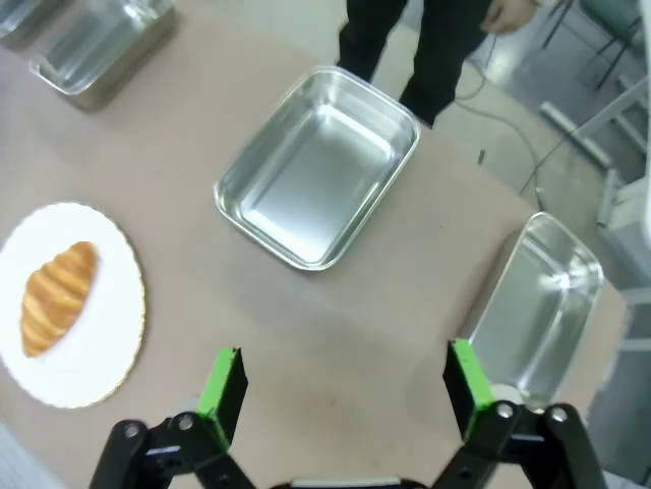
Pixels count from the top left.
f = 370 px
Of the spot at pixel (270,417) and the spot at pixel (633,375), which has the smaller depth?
The spot at pixel (270,417).
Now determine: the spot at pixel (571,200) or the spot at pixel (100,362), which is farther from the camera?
The spot at pixel (571,200).
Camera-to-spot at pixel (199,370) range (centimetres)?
33.1 cm.
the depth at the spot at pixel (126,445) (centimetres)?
7.9 cm.
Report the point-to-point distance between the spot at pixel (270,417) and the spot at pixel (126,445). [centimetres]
27.2 cm.
